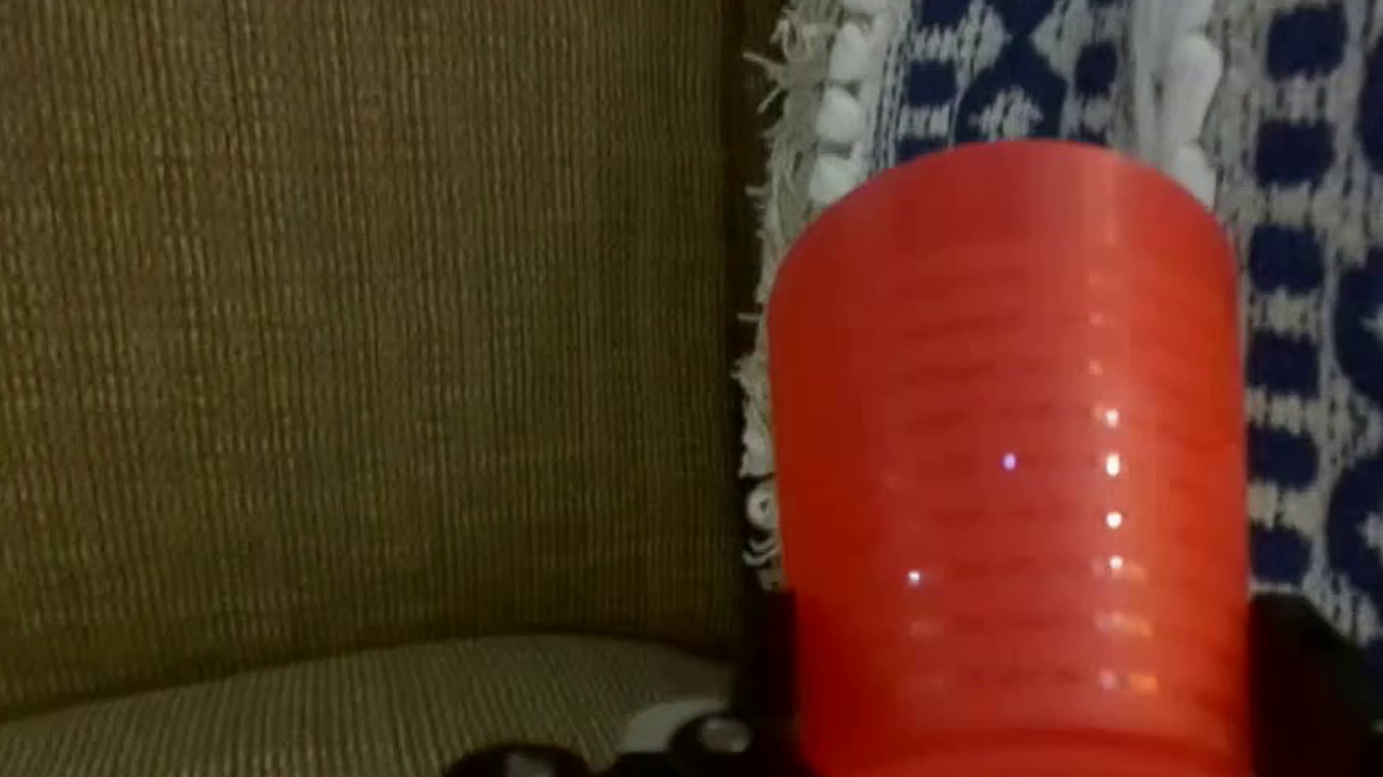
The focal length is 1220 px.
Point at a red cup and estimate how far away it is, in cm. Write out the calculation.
Pixel: (1001, 309)
Edge pixels: (782, 526), (1245, 500)
Apparent size = sqrt((1245 - 782)^2 + (526 - 500)^2) = 464 px
Physical size ≈ 6.1 cm
Depth = focal length * physical size / apparent size = 1220 * 6.1 / 464 = 16.0 cm
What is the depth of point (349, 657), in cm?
44.1
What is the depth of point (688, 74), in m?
0.448
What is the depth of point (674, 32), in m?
0.443
